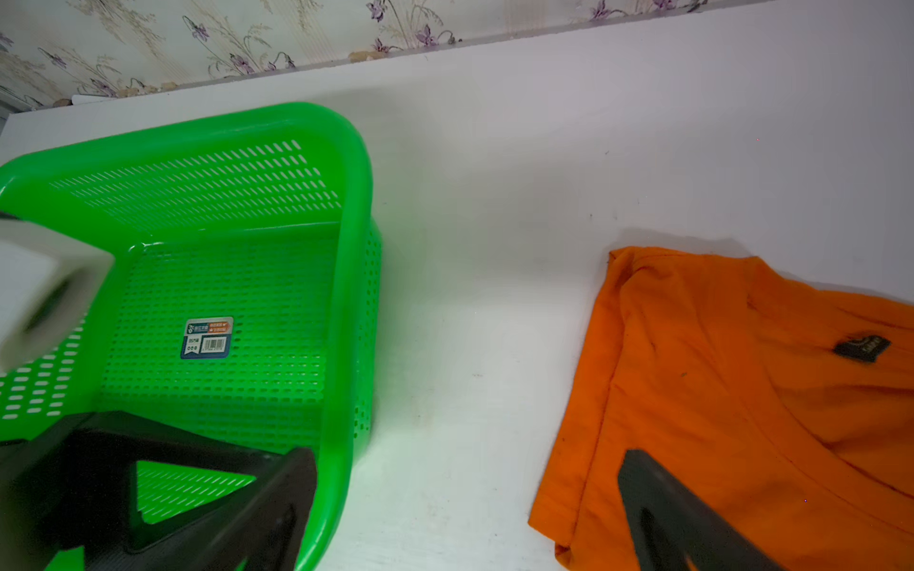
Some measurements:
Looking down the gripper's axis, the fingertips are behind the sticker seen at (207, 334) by 17.2 centimetres.
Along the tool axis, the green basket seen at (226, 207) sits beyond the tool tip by 21.4 centimetres.
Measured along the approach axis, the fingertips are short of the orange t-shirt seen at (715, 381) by 9.0 centimetres.
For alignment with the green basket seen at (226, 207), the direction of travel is left.
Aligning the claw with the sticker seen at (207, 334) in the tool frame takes 22.8 centimetres to the left and 7.7 centimetres down.
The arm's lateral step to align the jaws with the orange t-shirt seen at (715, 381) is 15.6 centimetres to the right.
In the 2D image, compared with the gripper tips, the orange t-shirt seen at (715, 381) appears higher.
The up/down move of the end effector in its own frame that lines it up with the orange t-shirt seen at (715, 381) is 5.1 centimetres down.
